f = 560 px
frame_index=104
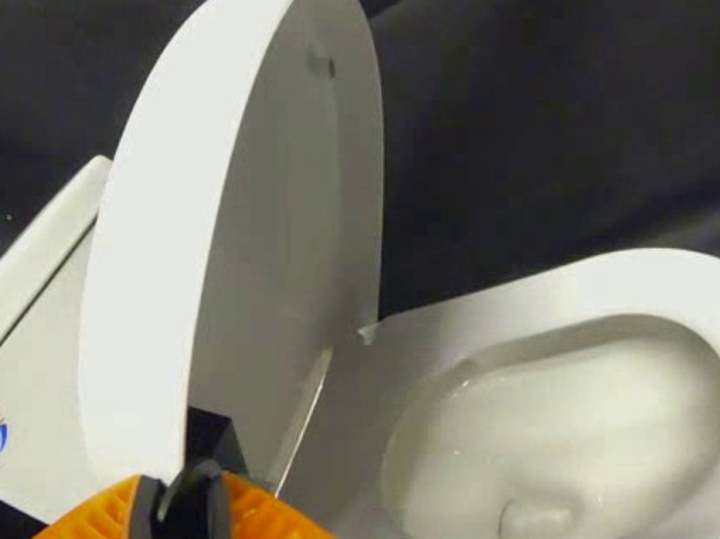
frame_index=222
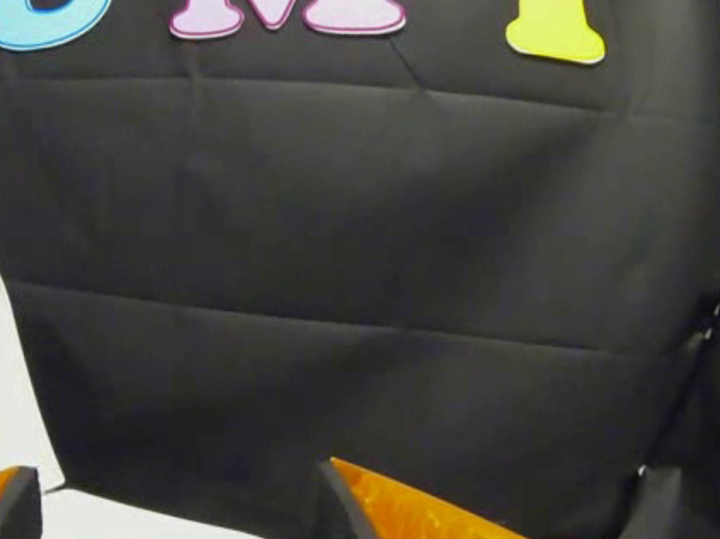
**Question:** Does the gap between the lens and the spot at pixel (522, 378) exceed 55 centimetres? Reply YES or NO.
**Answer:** YES.

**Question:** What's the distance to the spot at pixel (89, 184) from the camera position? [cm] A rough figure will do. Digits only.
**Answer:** 79

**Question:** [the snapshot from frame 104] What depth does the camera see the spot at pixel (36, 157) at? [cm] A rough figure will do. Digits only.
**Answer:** 82

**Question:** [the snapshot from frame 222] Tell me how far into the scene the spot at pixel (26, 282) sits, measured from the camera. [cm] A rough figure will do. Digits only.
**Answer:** 80

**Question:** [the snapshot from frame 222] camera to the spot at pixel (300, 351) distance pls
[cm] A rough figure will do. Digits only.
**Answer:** 81

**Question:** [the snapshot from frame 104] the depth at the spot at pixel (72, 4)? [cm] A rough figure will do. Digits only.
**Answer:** 60

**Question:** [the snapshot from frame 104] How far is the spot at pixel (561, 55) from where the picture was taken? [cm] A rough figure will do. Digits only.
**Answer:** 59

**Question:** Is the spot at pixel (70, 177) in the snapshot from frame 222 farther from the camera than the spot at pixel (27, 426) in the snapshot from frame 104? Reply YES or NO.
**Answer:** YES.

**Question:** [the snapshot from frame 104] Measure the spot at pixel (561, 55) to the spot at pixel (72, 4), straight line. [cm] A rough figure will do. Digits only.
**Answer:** 64

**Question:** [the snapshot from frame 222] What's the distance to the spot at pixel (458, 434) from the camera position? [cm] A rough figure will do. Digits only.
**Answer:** 82

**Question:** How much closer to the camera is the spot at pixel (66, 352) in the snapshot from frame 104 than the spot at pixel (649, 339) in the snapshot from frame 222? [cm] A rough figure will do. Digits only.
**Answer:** 42

